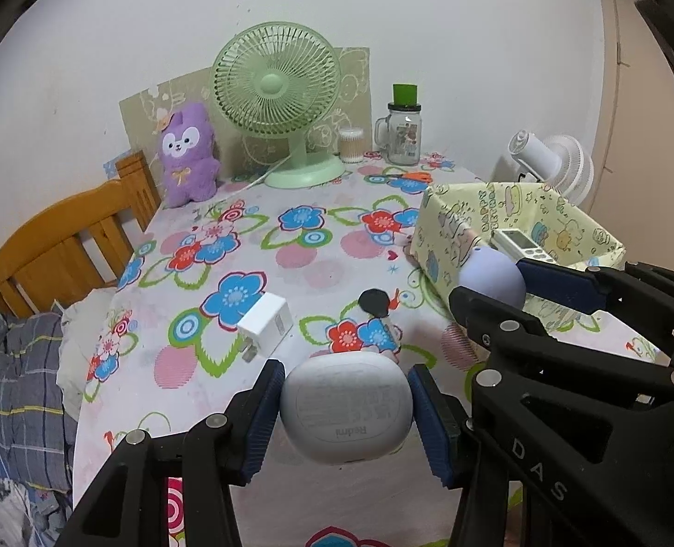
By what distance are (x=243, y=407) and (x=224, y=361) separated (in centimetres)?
18.9

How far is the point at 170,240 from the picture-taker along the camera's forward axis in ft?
1.431

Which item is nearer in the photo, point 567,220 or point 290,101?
point 567,220

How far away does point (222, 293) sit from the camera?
0.322 meters

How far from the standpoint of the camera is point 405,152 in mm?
569

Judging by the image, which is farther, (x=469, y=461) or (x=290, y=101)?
(x=290, y=101)

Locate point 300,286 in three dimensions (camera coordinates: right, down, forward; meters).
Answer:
(-0.041, 0.015, 0.318)

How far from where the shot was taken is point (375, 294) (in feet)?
0.967

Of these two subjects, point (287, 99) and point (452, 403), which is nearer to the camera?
point (452, 403)

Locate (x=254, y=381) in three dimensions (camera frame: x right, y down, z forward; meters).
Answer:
(-0.074, 0.094, 0.231)

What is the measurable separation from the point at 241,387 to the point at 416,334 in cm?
16.7

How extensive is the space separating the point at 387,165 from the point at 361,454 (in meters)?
0.607

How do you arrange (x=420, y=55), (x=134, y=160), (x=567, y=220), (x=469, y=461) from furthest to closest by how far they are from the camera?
(x=420, y=55)
(x=134, y=160)
(x=567, y=220)
(x=469, y=461)

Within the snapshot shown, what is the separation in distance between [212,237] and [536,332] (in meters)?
0.443

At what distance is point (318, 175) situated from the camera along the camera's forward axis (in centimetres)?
53.6

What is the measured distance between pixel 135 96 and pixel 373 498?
79.8 cm

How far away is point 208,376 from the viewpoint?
23.6cm

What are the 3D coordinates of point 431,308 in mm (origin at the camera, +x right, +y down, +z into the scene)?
(97, 35, 278)

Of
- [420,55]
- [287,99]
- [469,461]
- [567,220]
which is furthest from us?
[420,55]

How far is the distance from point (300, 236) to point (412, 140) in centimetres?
35.5

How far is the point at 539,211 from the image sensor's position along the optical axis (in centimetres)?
30.8

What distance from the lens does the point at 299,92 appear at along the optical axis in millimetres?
383

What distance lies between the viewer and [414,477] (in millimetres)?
159
